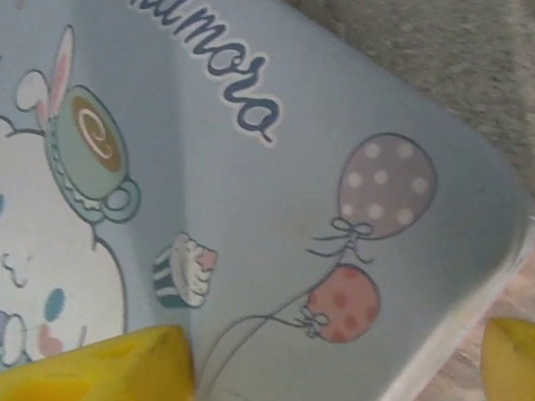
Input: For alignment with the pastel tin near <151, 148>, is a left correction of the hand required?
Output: Yes.
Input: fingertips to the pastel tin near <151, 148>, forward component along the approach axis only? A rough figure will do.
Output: 3 centimeters.
